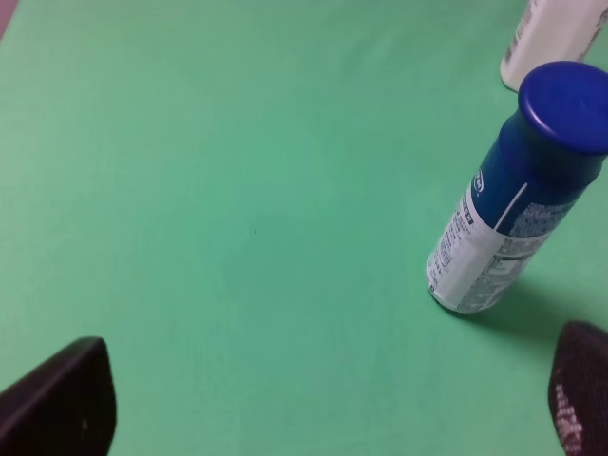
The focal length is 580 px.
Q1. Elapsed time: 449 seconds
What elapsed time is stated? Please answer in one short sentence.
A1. The stated elapsed time is 449 seconds.

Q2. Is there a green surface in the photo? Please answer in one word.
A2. Yes

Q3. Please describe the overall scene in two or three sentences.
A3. A blue and white cylindrical container with a blue top stands on a plain green surface towards the right of the view. Part of another white object is visible behind it at the upper right. Two dark gripper fingers appear at the lower left and lower right edges.

Q4. Which lies at the greater depth: the spot at pixel (381,310) or the small white bottle at (552,38)?
A4. The small white bottle at (552,38)

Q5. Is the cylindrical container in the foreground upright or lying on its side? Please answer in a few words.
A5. It is upright.

Q6. Does the gap between the lens and the spot at pixel (286,50) exceed 110 centimetres?
A6. No

